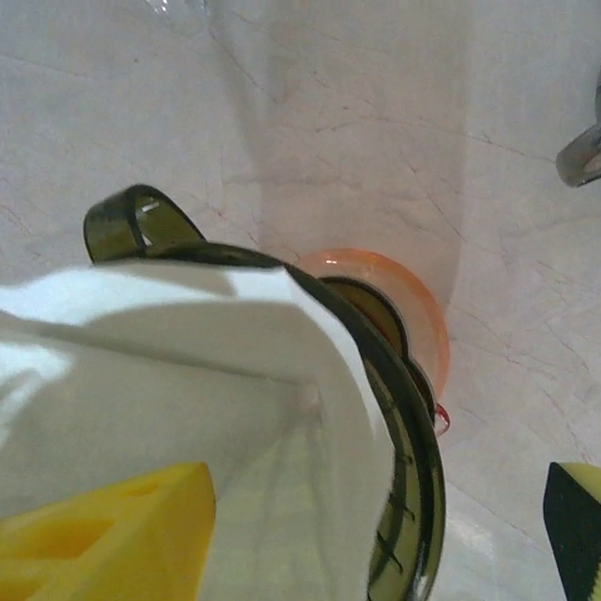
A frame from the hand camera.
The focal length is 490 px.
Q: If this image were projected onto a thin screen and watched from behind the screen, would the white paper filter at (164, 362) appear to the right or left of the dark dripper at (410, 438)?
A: Right
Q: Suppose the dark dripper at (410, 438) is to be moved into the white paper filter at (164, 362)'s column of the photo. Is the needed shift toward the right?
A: No
